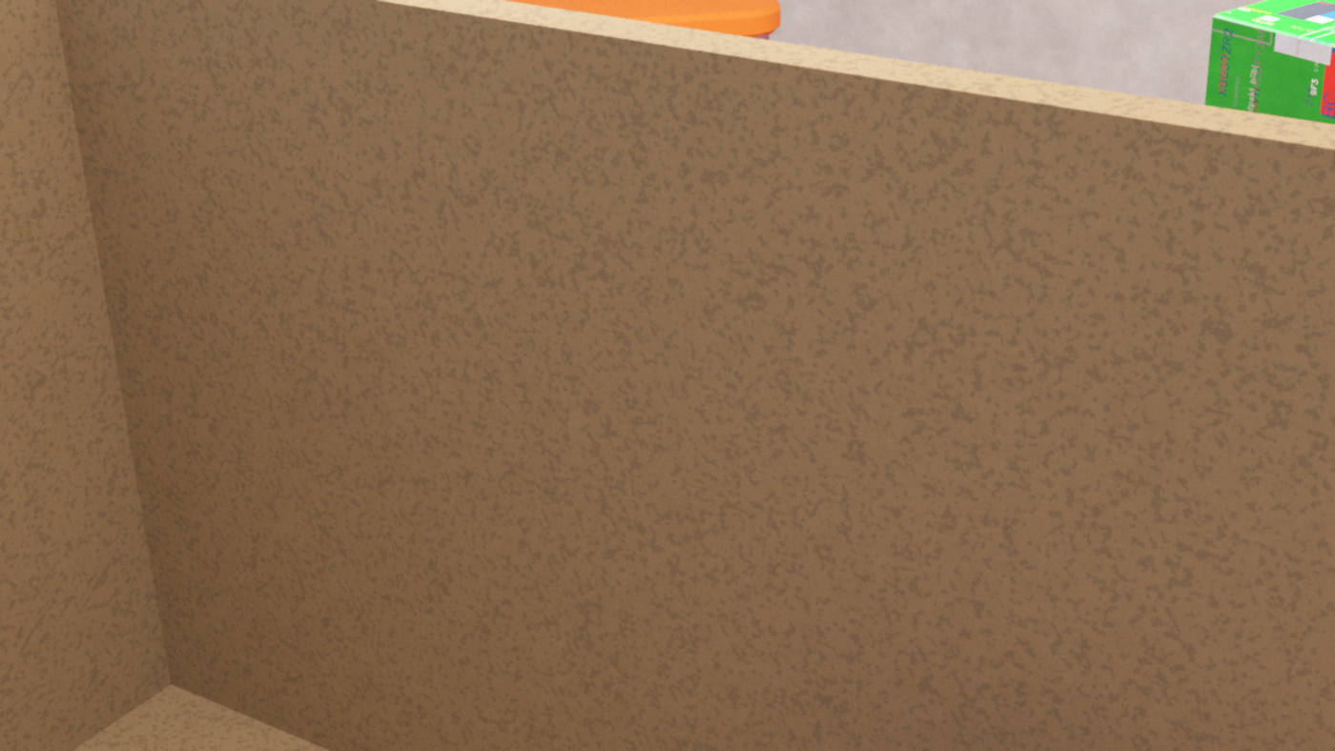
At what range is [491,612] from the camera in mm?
483

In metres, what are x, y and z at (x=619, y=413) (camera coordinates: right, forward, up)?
(-0.011, 0.433, -0.008)

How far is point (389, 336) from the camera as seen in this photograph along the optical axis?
465 millimetres

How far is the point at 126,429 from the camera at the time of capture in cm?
53.8

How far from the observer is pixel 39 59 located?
486 mm

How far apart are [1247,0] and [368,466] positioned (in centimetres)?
257.9

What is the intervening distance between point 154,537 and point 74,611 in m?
0.030

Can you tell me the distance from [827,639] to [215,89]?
0.194 metres

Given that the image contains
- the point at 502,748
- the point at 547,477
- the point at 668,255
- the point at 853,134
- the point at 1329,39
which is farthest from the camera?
the point at 1329,39

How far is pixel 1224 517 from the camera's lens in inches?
14.14

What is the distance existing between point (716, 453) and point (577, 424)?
0.037 metres

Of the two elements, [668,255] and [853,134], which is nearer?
[853,134]

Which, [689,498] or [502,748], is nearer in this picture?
[689,498]

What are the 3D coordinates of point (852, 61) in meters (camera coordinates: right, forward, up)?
(0.035, 0.374, 0.060)

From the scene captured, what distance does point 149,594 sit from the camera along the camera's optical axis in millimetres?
559

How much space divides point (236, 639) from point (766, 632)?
183mm

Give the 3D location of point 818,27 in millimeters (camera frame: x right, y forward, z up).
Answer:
(257, 3327, 592)

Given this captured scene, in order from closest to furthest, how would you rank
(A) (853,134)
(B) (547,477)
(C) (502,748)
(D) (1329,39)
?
(A) (853,134)
(B) (547,477)
(C) (502,748)
(D) (1329,39)

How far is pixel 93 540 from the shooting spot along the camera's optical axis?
1.760 ft

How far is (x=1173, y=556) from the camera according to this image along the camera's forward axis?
14.50 inches

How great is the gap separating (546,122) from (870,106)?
0.256ft

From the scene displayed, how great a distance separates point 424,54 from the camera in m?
0.425

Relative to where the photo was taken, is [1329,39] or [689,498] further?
[1329,39]
